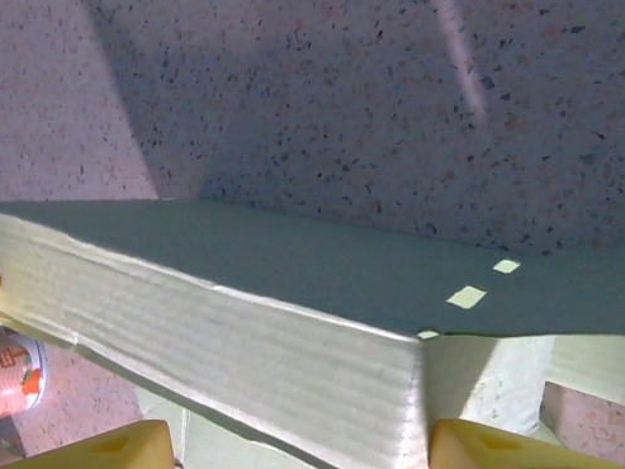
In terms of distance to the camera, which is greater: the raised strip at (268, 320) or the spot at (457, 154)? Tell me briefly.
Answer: That would be the spot at (457, 154).
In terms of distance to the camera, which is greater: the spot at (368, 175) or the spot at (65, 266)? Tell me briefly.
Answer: That would be the spot at (368, 175).
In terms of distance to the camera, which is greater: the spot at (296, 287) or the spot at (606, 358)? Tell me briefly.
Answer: That would be the spot at (606, 358).
